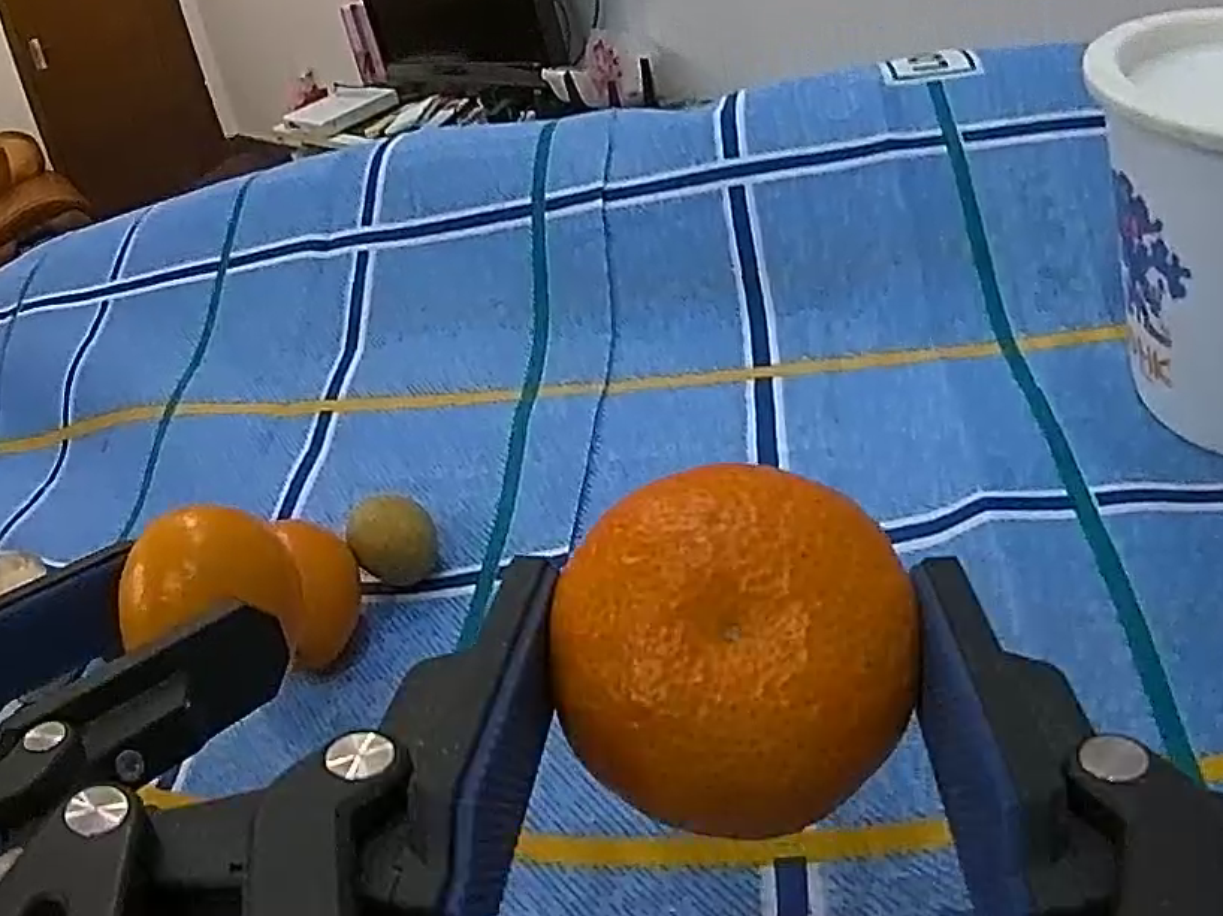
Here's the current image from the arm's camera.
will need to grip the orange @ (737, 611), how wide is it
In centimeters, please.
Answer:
About 4.3 cm, judging by the image.
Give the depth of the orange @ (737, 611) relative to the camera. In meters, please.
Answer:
About 0.099 m.
